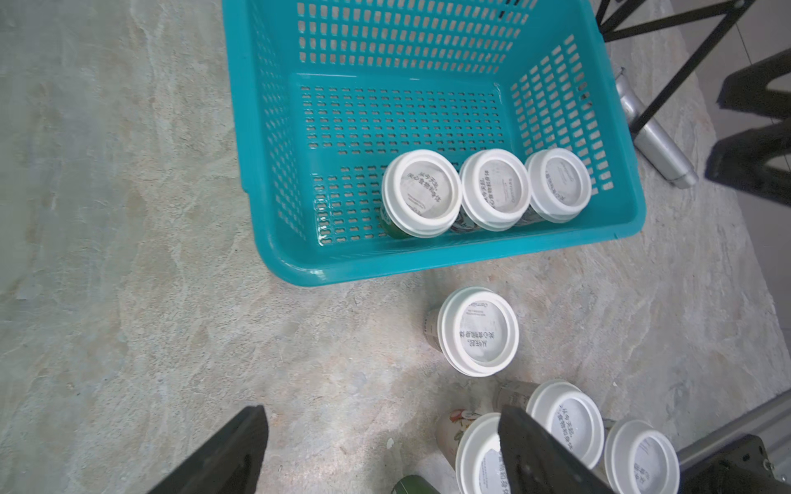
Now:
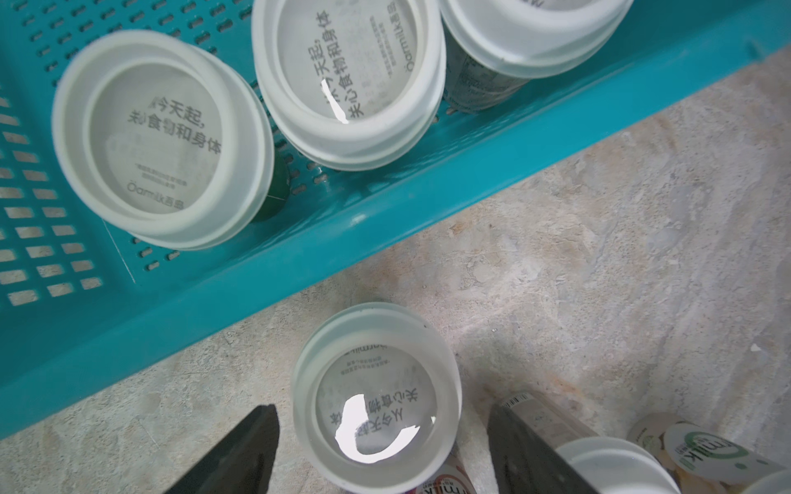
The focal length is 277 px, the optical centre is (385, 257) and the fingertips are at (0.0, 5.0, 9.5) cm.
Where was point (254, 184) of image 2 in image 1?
[453, 220]
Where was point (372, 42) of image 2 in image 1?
[501, 187]
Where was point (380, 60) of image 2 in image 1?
[503, 194]
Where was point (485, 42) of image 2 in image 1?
[539, 203]
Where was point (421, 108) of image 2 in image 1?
[517, 216]
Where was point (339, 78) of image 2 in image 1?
[489, 194]
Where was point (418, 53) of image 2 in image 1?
[521, 198]
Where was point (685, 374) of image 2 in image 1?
[586, 391]
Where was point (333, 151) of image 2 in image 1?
[485, 218]
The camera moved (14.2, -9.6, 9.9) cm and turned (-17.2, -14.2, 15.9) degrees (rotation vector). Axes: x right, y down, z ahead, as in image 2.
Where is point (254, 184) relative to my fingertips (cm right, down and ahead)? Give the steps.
Match in image 1: (453, 220)
Lens distortion: small
Corrected for the turn = (453, 220) rotated by (17.2, 14.2, -15.9) degrees = (515, 88)
Disparity in x = 515 - 254 = 261 px
Pixels from centre = 515 - 385 = 130 px
Depth = (focal length * move right - pixels from centre * move ahead) / disparity = (277 * 14.2 - 130 * 9.9) / 261 = (3933.4 - 1287) / 261 = 2646.4 / 261 = 10.1 cm
Right of the camera ≈ -4.8 cm
Down from the camera ≈ -2.5 cm
From the fingertips = (right, down, depth) - fingertips = (-4.8, -2.5, 10.1) - (0.0, 5.0, 9.5) = (-4.8, -7.5, 0.6) cm
Between the fingers? no
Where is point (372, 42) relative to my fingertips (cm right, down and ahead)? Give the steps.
Match in image 1: (501, 187)
Lens distortion: small
Corrected for the turn = (501, 187) rotated by (17.2, 14.2, -15.9) degrees = (575, 15)
Disparity in x = 575 - 372 = 203 px
Pixels from centre = 575 - 385 = 190 px
Depth = (focal length * move right - pixels from centre * move ahead) / disparity = (277 * 14.2 - 190 * 9.9) / 203 = (3933.4 - 1881) / 203 = 2052.4 / 203 = 10.1 cm
Right of the camera ≈ -0.5 cm
Down from the camera ≈ -7.4 cm
From the fingertips = (right, down, depth) - fingertips = (-0.5, -7.4, 10.1) - (0.0, 5.0, 9.5) = (-0.5, -12.4, 0.6) cm
Between the fingers? no
